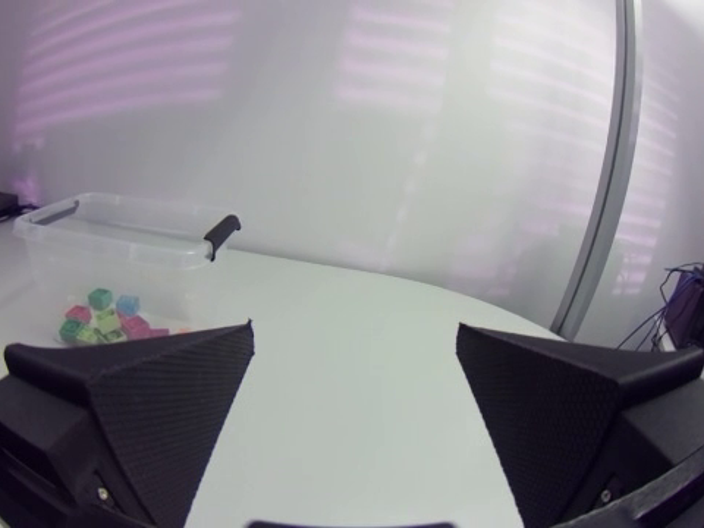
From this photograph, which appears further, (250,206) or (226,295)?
(250,206)

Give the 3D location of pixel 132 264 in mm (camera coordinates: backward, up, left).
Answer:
(-277, -3, 215)

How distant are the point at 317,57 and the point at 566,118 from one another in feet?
2.182

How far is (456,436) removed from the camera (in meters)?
0.351

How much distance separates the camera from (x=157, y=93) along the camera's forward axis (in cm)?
66.3

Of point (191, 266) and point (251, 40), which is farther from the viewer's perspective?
point (251, 40)

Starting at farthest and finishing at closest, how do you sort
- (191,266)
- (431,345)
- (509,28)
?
1. (509,28)
2. (431,345)
3. (191,266)

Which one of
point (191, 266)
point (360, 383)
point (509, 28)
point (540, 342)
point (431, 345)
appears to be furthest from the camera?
point (509, 28)

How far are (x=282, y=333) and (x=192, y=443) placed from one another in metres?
0.447

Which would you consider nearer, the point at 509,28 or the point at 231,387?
the point at 231,387

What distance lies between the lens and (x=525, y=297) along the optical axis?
34.44 inches

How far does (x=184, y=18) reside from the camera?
0.596 meters

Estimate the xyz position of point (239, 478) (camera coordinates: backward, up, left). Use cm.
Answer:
(-25.3, -20.2, 10.5)

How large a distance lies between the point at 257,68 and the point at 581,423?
2.703 feet

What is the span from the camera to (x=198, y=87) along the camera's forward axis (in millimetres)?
667

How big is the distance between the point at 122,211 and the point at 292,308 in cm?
33.2

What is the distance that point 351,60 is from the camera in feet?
2.162

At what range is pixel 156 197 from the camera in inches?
29.72

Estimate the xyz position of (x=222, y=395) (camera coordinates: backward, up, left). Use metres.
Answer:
(-0.081, -0.036, 0.035)

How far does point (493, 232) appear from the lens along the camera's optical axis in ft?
2.648

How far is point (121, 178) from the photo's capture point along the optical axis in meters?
0.733

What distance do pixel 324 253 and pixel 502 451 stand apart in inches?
29.80

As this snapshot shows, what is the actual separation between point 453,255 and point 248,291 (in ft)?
1.672
